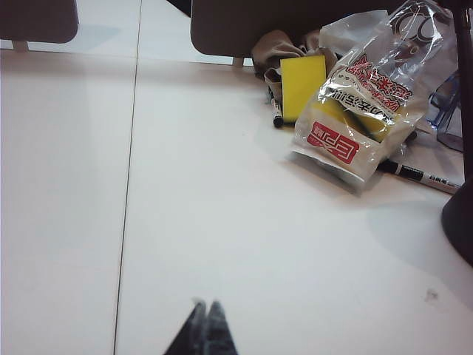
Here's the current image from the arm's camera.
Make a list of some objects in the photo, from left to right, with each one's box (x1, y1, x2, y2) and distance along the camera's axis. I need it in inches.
1. brown cloth: [252, 30, 338, 103], 24.2 in
2. yellow sponge: [281, 55, 326, 123], 20.7 in
3. clear plastic snack bag: [293, 0, 457, 187], 16.5 in

